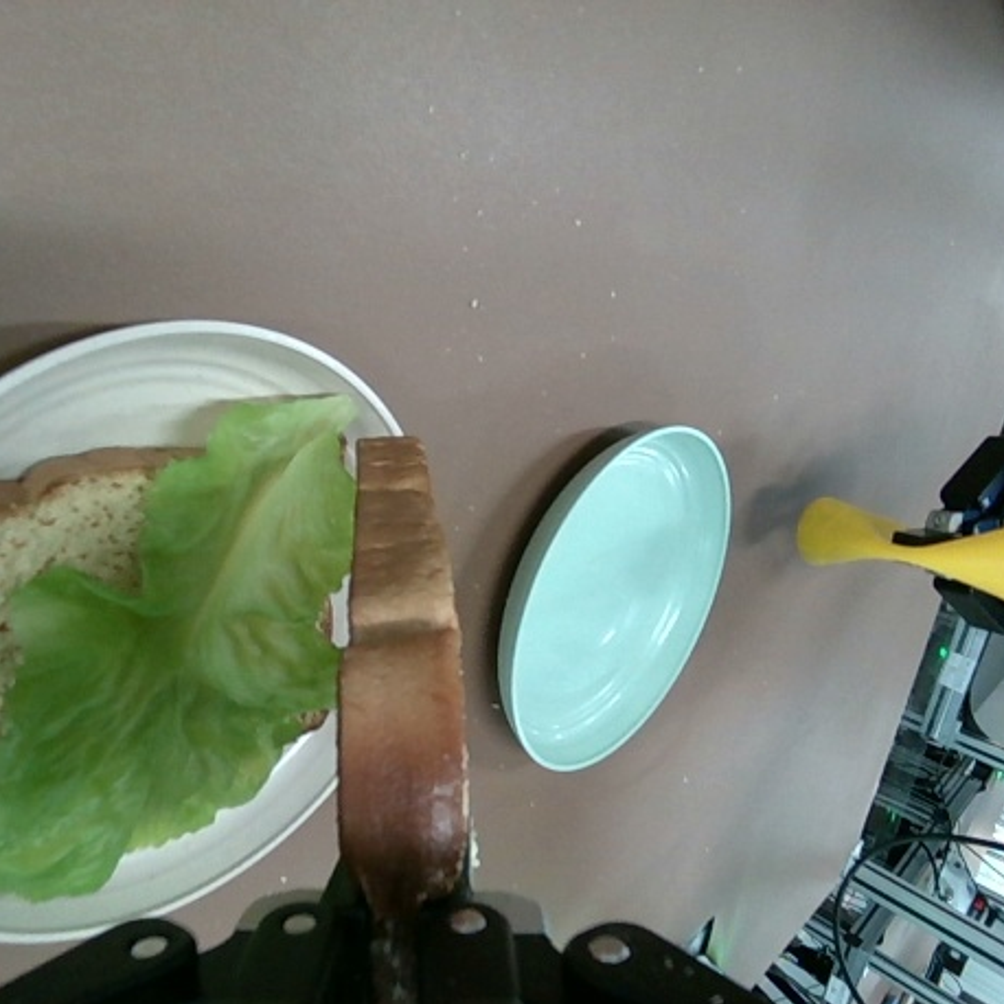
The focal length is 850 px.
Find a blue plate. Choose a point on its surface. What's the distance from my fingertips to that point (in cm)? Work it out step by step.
Where the fingertips would meet: pixel (407, 857), depth ≈ 16.4 cm
Blue plate: pixel (617, 579), depth ≈ 49.6 cm
Ahead = object depth − fingertip depth = 49.6 − 16.4 = 33.2 cm
Right of the fingertips ≈ 10.1 cm
Down from the fingertips ≈ -3.7 cm
Straight-line distance = √(ahead² + right² + down²) = √(33.2² + 10.1² + (-3.7)²) = 34.9 cm
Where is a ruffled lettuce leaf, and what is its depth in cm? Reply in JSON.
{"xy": [158, 696], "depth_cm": 24.5}
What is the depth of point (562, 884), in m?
0.59
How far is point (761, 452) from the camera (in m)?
0.60
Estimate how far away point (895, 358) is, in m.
0.75
